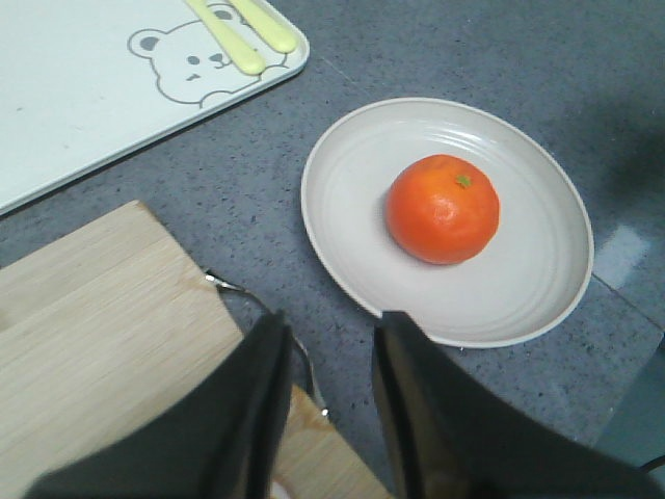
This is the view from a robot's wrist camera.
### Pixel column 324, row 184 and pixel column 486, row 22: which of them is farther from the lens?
pixel column 486, row 22

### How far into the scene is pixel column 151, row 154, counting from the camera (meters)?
0.361

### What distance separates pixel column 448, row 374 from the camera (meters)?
0.088

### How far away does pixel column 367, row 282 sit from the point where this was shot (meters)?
0.331

